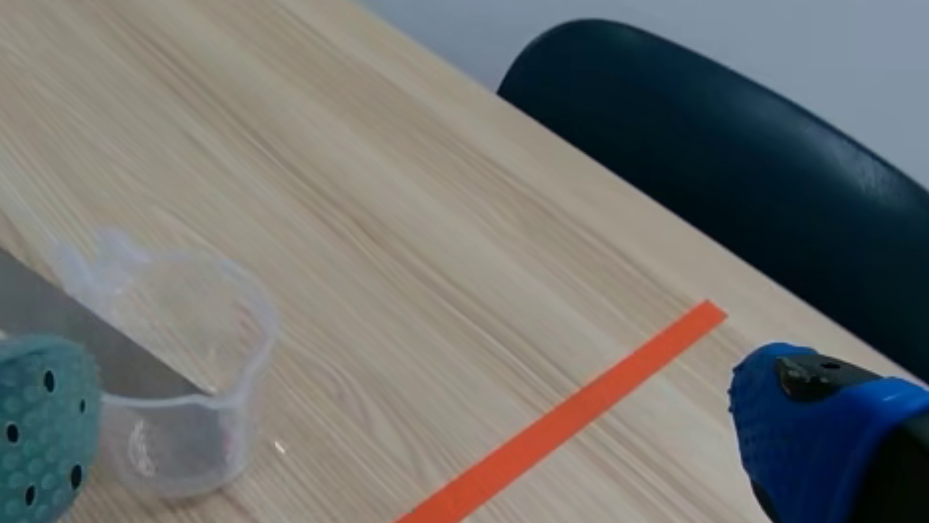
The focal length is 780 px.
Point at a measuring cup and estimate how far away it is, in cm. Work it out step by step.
Pixel: (191, 306)
Opposite edges: (157, 253), (214, 488)
Size in the image = √((214 - 157)² + (488 - 253)²) = 242 px
True size ≈ 11.1 cm
Distance = focal length × true size / size in the image = 780 × 11.1 / 242 = 35.8 cm
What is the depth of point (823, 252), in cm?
58.3
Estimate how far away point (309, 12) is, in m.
0.73
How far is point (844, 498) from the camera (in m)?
0.09
